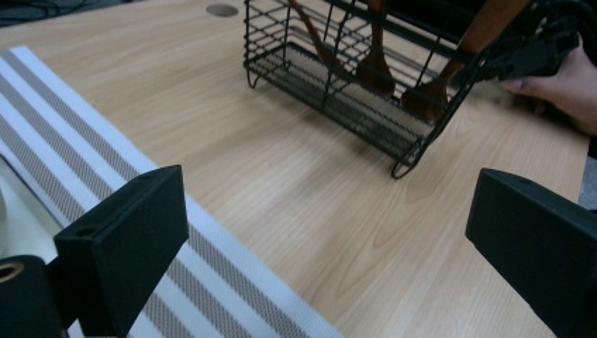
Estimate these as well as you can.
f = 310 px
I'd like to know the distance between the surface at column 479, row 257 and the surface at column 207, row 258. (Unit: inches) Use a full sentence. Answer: The distance of the surface at column 479, row 257 from the surface at column 207, row 258 is about 8.2 in.
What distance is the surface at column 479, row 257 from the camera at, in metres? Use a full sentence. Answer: Along the camera's viewing axis, the surface at column 479, row 257 is 0.240 m out.
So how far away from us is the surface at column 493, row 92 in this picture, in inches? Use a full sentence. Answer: Relative to the camera, the surface at column 493, row 92 sits at a depth of 16.6 in.
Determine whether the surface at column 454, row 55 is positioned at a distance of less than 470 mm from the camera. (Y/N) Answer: Y
